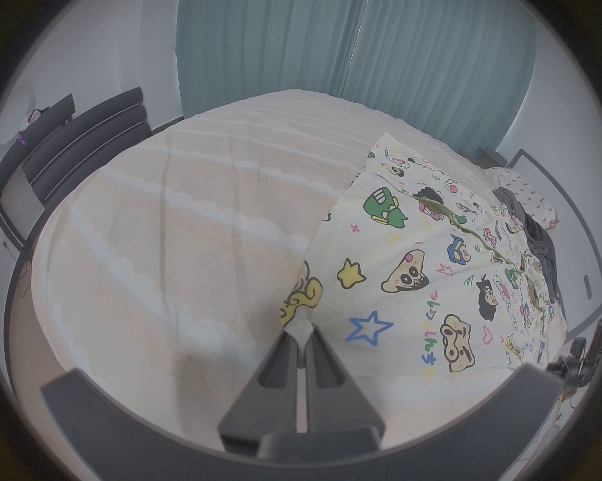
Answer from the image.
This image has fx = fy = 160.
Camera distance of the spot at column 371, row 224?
Approximately 129 mm
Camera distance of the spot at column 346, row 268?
Approximately 105 mm
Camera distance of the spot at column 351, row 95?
Approximately 996 mm
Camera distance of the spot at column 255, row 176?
Approximately 157 mm
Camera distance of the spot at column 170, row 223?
Approximately 106 mm
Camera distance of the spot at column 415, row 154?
Approximately 280 mm
